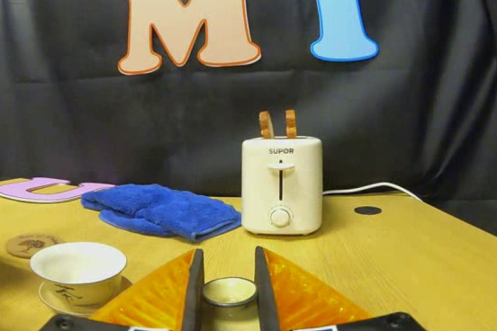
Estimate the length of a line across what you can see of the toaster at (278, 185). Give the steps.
Physical size ≈ 12.7 cm
Edge pixels: (241, 185), (321, 185)
Apparent size = 321 − 241 = 80 px
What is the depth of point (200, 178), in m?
0.755
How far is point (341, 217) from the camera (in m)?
0.510
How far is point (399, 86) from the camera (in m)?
0.608
